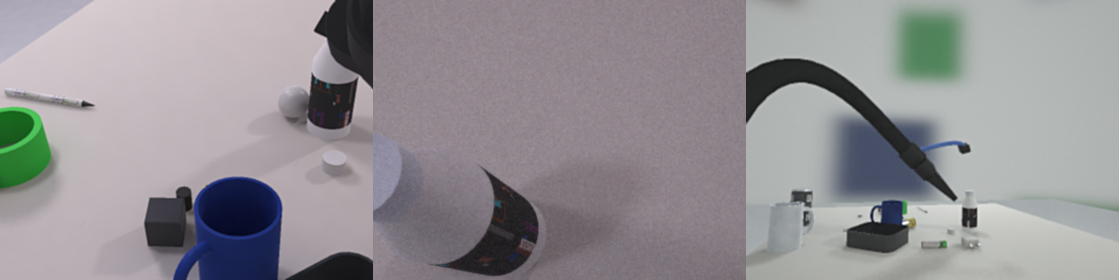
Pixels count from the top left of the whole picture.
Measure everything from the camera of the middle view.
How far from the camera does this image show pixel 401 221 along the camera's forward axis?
0.540 ft

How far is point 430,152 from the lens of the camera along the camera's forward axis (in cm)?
18.3

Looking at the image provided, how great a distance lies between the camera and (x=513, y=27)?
33.1 centimetres

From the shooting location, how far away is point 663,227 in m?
0.246

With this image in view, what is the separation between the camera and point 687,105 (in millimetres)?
270

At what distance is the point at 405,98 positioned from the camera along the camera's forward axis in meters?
0.334

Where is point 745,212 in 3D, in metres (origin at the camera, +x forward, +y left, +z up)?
(0.237, -0.104, -0.040)

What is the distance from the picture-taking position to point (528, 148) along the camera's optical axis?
0.290 meters

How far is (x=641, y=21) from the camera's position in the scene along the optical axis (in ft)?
0.992

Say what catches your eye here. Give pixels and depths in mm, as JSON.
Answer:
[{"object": "bottle", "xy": [436, 207], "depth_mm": 169}]

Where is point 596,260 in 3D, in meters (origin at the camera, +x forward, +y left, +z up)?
(0.250, -0.022, -0.070)
